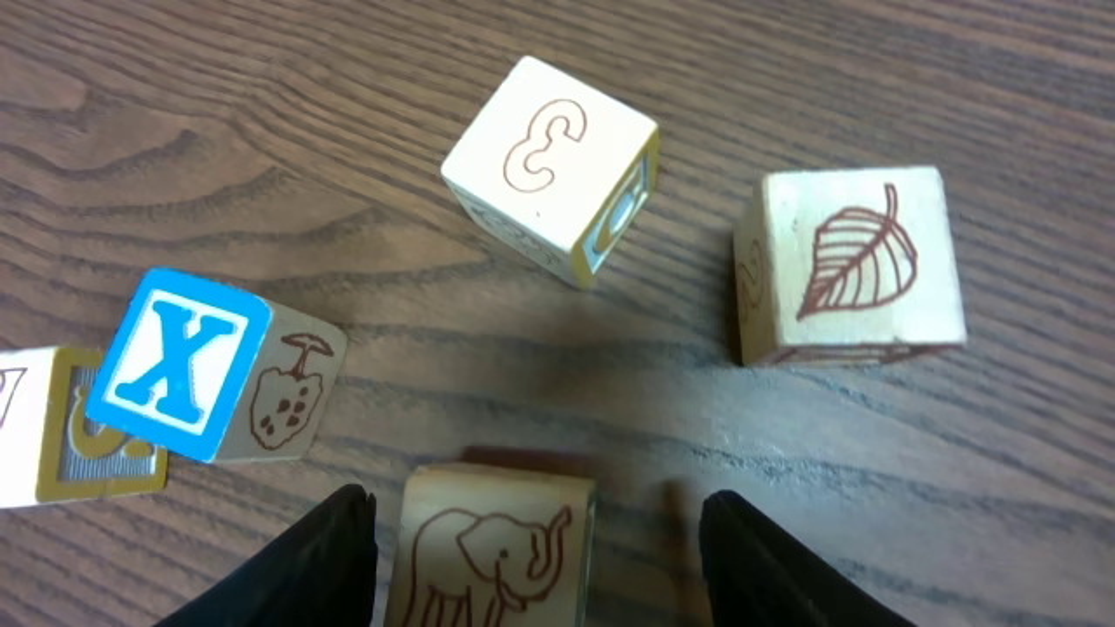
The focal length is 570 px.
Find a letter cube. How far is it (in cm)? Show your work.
Location: (72, 460)
Edges: (70, 347), (85, 497)
Size in the image = √((85 - 70)² + (497 - 347)²) = 151 px
Real size ≈ 3.0 cm
Depth = focal length · real size / size in the image = 570 · 3.0 / 151 = 11.3 cm
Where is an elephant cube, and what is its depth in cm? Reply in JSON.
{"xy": [493, 549], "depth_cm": 8.9}
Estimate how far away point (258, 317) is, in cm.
10.2
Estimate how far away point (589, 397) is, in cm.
12.2
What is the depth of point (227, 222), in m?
0.14
